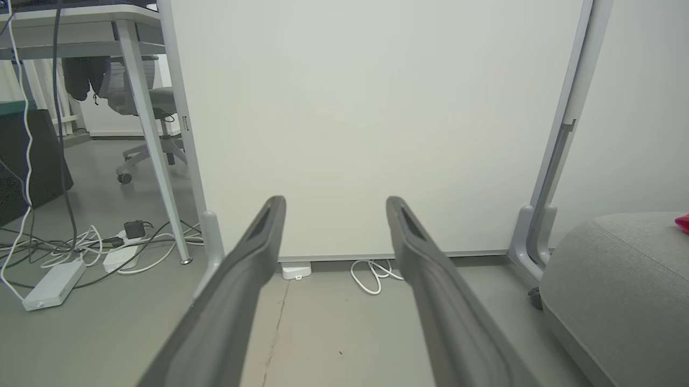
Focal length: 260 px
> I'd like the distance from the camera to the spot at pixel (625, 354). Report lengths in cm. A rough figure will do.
41 centimeters
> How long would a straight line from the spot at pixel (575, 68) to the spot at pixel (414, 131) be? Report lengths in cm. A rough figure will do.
45 centimeters
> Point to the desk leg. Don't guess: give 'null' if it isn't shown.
(153, 145)
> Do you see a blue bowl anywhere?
no
